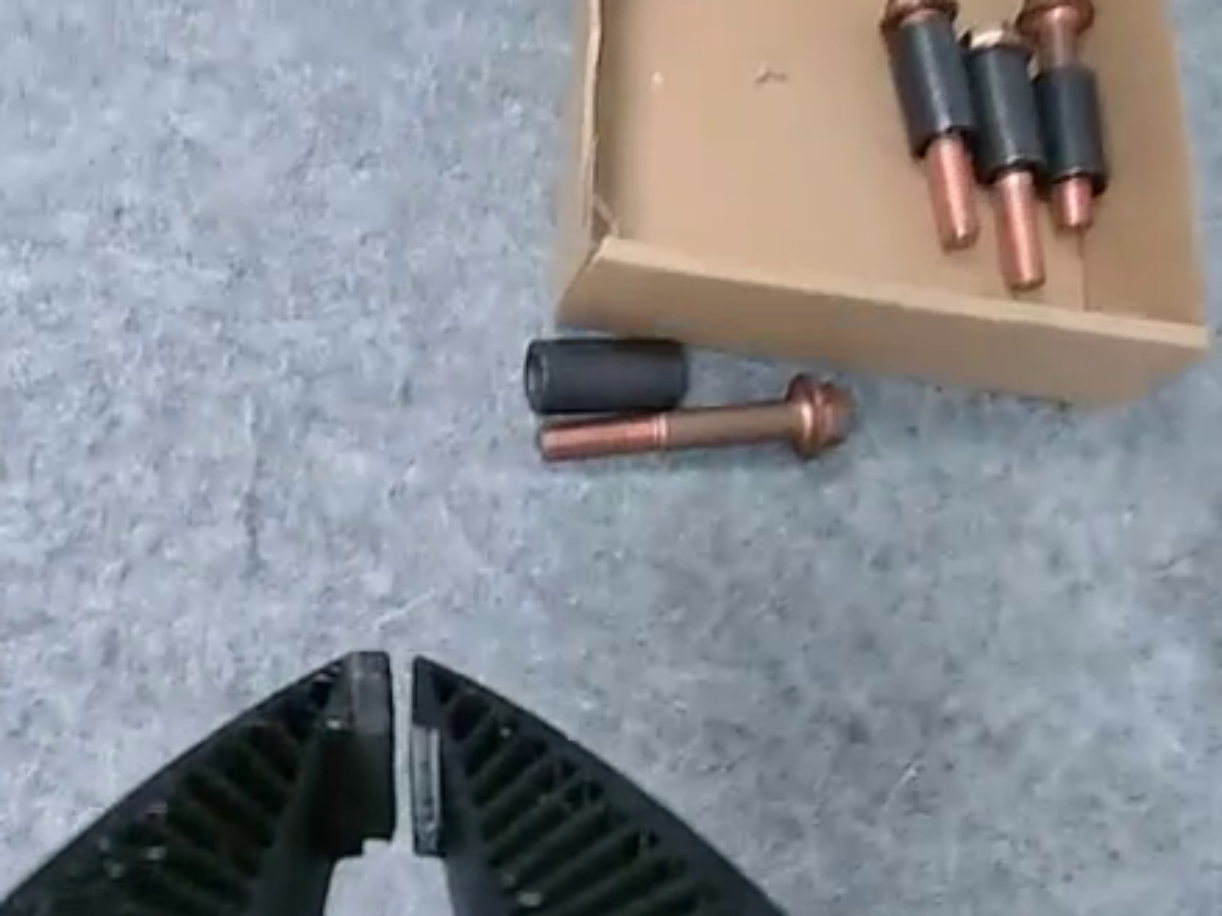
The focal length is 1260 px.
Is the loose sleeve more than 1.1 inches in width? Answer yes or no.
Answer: No
